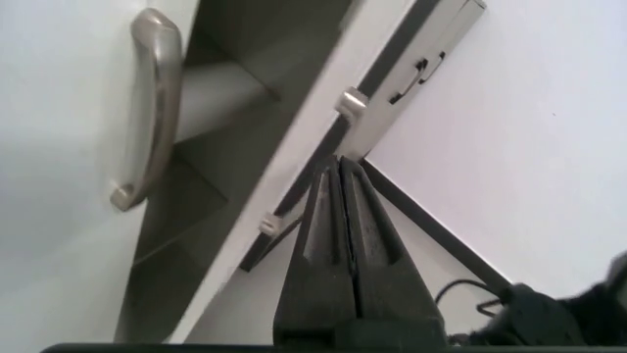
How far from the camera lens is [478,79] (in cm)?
93.1

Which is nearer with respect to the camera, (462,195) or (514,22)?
(514,22)

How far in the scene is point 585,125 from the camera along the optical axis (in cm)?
85.8

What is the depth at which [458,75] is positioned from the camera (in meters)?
0.945

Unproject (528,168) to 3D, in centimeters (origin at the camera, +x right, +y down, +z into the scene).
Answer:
(65.4, -3.5, 96.0)

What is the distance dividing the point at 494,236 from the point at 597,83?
50.8cm

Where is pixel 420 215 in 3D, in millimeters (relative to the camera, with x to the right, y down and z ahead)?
(375, 123, 1109)

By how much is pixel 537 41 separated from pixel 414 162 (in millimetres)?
461

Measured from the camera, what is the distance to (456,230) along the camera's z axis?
3.497 feet

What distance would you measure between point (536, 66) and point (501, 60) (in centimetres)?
8.8

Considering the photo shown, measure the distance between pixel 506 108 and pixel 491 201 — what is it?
0.974 feet

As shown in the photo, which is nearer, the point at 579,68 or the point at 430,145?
the point at 579,68

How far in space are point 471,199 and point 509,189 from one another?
0.115 meters

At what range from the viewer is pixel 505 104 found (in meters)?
0.923

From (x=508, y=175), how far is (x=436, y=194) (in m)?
0.223

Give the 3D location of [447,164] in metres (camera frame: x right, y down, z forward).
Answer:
(0.448, -0.052, 1.062)

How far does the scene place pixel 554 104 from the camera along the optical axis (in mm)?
869

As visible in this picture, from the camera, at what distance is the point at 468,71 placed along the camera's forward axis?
93.3 centimetres

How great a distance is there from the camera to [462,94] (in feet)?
3.164

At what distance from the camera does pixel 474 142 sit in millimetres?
1002

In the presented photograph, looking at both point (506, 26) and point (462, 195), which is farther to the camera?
point (462, 195)
